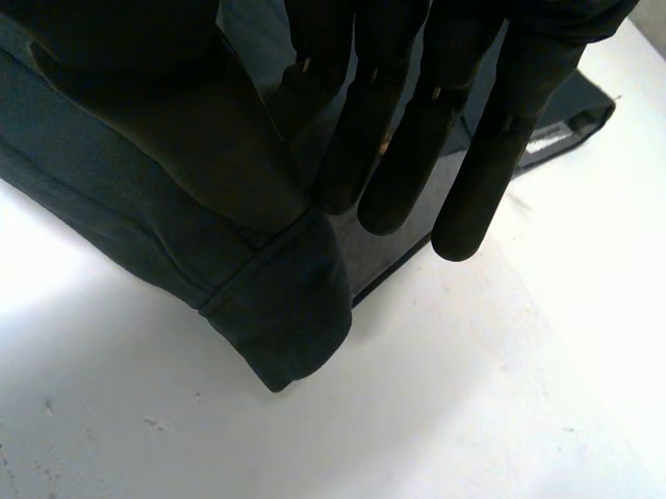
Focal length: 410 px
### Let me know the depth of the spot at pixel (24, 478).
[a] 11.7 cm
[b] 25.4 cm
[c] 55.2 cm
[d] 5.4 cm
[a] 11.7 cm

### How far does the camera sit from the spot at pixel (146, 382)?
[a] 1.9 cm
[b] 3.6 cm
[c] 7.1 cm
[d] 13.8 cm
[d] 13.8 cm

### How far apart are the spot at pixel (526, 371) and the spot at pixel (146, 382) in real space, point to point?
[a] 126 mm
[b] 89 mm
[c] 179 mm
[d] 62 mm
[c] 179 mm

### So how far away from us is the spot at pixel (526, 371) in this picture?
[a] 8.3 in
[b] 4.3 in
[a] 8.3 in

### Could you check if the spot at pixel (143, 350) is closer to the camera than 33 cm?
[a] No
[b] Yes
[b] Yes

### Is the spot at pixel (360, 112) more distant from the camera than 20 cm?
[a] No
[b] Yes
[a] No

